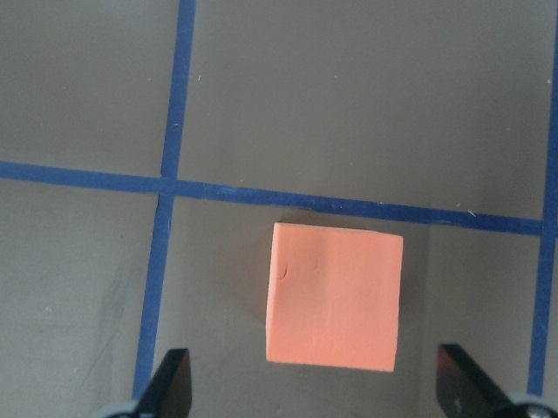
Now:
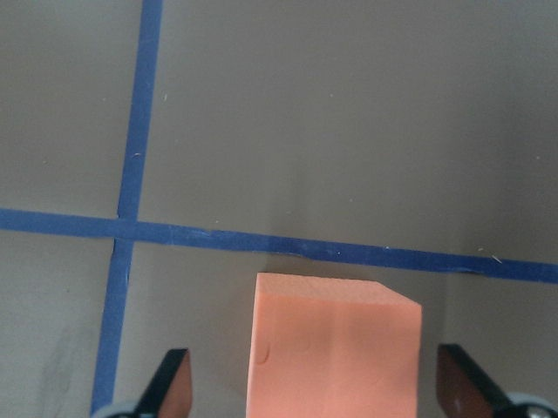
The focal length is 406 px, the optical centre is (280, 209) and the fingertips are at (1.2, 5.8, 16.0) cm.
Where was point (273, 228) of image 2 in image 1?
[287, 186]
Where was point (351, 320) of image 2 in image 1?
[348, 248]
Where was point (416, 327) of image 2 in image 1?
[398, 254]
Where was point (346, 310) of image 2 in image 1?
[345, 240]
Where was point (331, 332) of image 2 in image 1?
[333, 256]
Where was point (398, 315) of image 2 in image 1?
[384, 245]
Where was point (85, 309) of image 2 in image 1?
[135, 251]
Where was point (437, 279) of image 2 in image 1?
[421, 229]
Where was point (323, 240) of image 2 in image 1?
[328, 196]
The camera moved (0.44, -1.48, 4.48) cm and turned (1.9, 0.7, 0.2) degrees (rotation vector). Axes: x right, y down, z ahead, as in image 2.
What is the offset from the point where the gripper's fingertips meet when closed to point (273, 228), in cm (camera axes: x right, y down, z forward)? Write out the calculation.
Same point in image 1: (287, 186)
Lens distortion: small
With the camera's turn undone = (287, 186) rotated by (-1.9, -0.7, -0.2) degrees = (282, 199)
Disparity in y = 199 - 228 = -29 px
Pixels from centre = 199 - 209 = -10 px
Depth = (focal length × move down - pixels from centre × move ahead) / disparity = (406 × (-1.48) - (-10) × 4.48) / (-29) = (-600.88 - (-44.8)) / (-29) = -556.08 / (-29) = 19.2 cm
Right of the camera = (x - centre x) × depth / focal length = (273 - 280) × 19.2 / 406 = -0.3 cm
Down from the camera = (y - centre y) × depth / focal length = (228 - 209) × 19.2 / 406 = 0.9 cm
From the fingertips = (right, down, depth) - fingertips = (-0.3, 0.9, 19.2) - (1.2, 5.8, 16.0) = (-1.5, -4.9, 3.2) cm
Between the fingers? no
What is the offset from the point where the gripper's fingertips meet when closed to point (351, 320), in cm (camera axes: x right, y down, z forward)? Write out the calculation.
Same point in image 1: (348, 248)
Lens distortion: small
With the camera's turn undone = (348, 248) rotated by (-1.9, -0.7, -0.2) degrees = (343, 261)
Disparity in y = 261 - 320 = -59 px
Pixels from centre = 261 - 209 = 52 px
Depth = (focal length × move down - pixels from centre × move ahead) / disparity = (406 × (-1.48) - 52 × 4.48) / (-59) = (-600.88 - 232.96) / (-59) = -833.84 / (-59) = 14.1 cm
Right of the camera = (x - centre x) × depth / focal length = (351 - 280) × 14.1 / 406 = 2.5 cm
Down from the camera = (y - centre y) × depth / focal length = (320 - 209) × 14.1 / 406 = 3.9 cm
From the fingertips = (right, down, depth) - fingertips = (2.5, 3.9, 14.1) - (1.2, 5.8, 16.0) = (1.3, -1.9, -1.9) cm
Between the fingers? no
